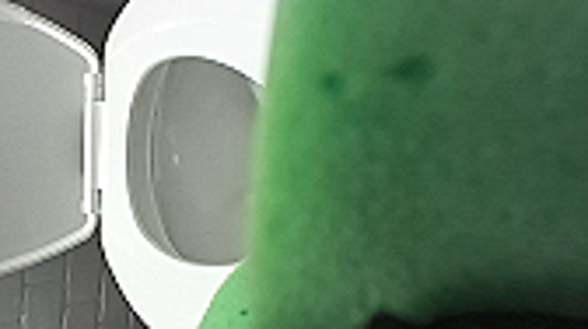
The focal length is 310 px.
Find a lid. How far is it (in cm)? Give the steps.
Pixel: (47, 61)
Edges: (48, 257), (49, 26)
Apparent size = √((49 - 48)² + (257 - 26)²) = 231 px
Real size ≈ 31.8 cm
Distance = focal length × real size / apparent size = 310 × 31.8 / 231 = 42.7 cm
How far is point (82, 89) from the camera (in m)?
0.44
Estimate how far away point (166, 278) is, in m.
0.32
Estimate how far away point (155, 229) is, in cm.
41.8
